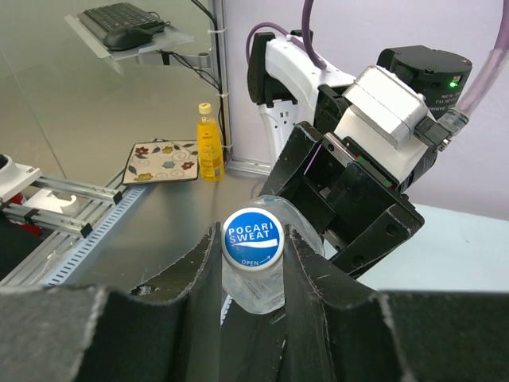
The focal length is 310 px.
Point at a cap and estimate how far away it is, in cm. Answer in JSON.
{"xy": [251, 235], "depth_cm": 12.4}
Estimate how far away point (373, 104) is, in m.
0.173
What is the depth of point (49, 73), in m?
1.207
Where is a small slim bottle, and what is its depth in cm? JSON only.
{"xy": [209, 139], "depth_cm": 81.0}
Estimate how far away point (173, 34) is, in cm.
70.5
